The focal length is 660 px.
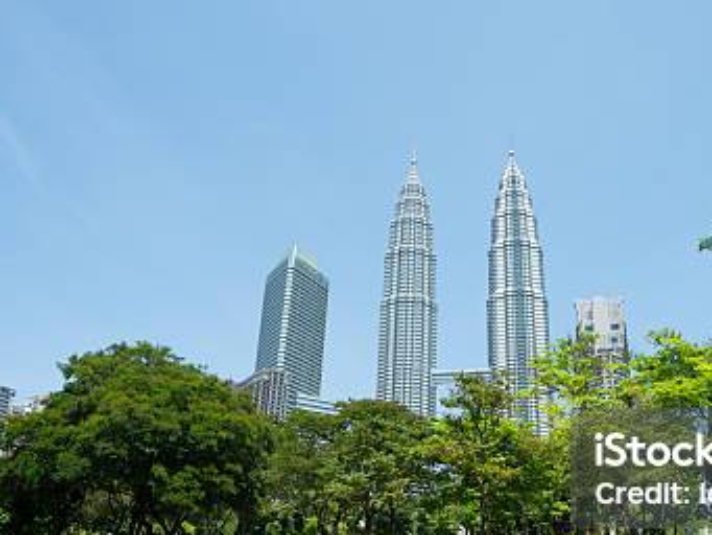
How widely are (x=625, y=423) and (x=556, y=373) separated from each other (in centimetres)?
501

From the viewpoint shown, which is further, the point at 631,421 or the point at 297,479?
the point at 297,479

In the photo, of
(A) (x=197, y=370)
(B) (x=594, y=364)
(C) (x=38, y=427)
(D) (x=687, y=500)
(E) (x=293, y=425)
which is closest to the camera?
(D) (x=687, y=500)

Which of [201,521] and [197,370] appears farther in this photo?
[201,521]

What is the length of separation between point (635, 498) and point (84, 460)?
27.2 metres

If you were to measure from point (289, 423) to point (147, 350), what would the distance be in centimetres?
1481

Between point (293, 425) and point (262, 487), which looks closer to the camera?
point (262, 487)

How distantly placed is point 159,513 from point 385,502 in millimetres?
13788

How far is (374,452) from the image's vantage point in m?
42.3

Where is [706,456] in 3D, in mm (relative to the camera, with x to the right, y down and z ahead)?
(12828, 6925, 22294)

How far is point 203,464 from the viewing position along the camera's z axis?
38100 mm

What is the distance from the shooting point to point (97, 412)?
38.5 meters

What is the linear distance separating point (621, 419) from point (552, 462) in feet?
16.7

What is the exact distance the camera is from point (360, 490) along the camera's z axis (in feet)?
134

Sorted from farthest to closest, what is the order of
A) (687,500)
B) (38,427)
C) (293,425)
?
(293,425)
(38,427)
(687,500)

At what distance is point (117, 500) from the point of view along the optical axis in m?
45.5

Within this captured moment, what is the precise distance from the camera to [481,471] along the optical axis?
85.9 feet

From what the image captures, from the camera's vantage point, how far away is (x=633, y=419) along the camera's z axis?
24.7m

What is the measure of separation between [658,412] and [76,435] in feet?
96.0

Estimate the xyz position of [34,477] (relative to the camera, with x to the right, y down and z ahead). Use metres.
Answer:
(-16.61, 11.17, 36.88)

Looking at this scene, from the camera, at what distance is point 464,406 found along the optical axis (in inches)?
1157

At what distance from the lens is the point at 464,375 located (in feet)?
99.3

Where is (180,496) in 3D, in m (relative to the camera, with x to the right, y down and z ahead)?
(-8.93, 11.95, 35.19)
